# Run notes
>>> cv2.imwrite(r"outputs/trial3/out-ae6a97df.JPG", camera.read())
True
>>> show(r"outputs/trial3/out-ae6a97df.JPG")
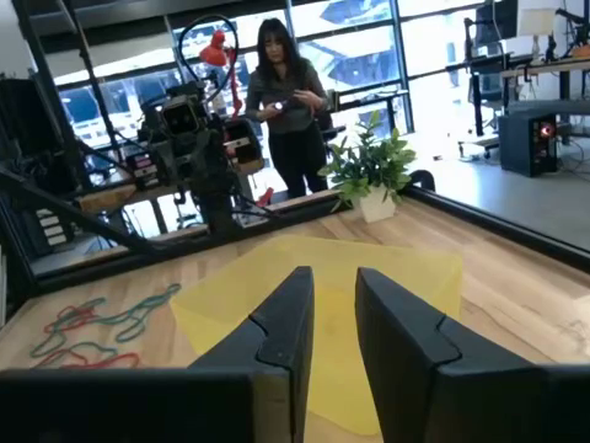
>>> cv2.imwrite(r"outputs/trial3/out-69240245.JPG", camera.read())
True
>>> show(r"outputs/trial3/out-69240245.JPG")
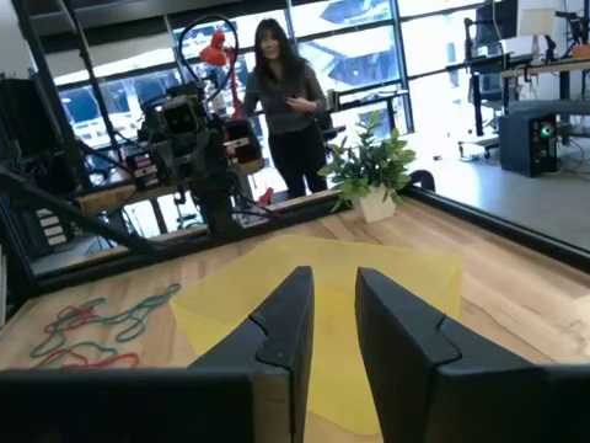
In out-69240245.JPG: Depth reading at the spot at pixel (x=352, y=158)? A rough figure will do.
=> 2 ft
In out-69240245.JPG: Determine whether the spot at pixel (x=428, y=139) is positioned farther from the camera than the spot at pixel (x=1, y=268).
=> Yes
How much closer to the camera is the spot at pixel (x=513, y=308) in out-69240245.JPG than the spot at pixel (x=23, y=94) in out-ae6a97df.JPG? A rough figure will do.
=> 6 ft
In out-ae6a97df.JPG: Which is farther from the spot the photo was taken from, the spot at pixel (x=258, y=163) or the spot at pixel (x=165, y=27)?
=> The spot at pixel (x=165, y=27)
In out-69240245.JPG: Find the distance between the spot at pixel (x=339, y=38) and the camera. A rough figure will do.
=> 16 ft
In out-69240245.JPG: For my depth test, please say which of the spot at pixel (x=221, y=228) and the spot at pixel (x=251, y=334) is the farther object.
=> The spot at pixel (x=221, y=228)
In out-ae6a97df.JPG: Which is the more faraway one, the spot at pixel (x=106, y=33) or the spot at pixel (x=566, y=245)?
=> The spot at pixel (x=106, y=33)
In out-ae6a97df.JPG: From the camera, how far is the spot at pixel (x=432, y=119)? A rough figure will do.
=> 17 ft
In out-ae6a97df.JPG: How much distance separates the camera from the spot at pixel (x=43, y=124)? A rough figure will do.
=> 8 ft
